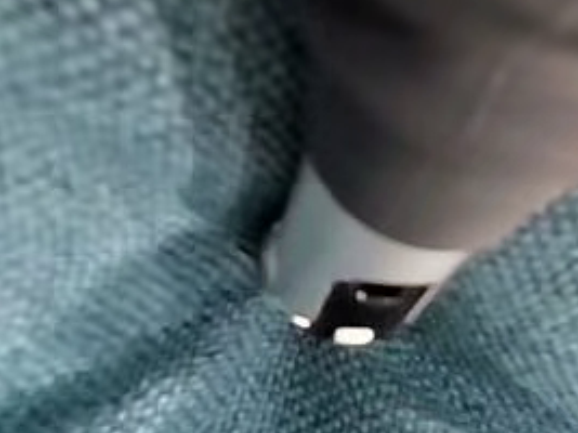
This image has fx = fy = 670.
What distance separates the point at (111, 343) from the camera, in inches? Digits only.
3.9

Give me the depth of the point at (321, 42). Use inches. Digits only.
2.8

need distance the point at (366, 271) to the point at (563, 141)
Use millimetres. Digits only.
31

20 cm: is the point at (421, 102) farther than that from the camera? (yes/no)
no

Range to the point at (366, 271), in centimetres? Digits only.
8.8

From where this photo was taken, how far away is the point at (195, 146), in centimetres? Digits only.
8.3

